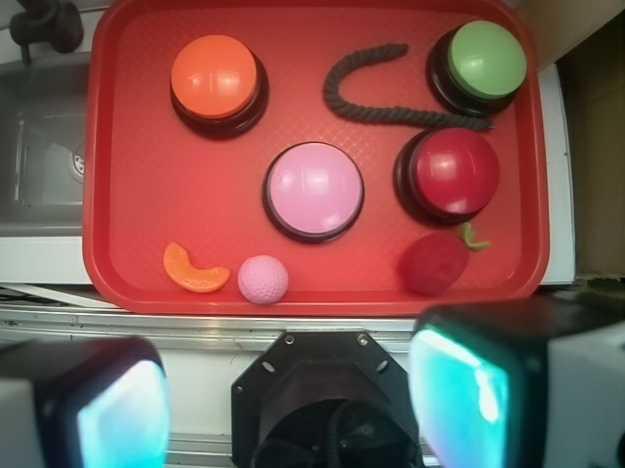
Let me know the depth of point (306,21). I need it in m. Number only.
0.305
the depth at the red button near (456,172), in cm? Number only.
26.5
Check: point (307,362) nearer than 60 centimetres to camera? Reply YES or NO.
YES
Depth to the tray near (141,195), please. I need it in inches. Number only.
11.1
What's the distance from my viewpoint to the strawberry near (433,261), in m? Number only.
0.258
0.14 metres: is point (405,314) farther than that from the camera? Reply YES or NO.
YES
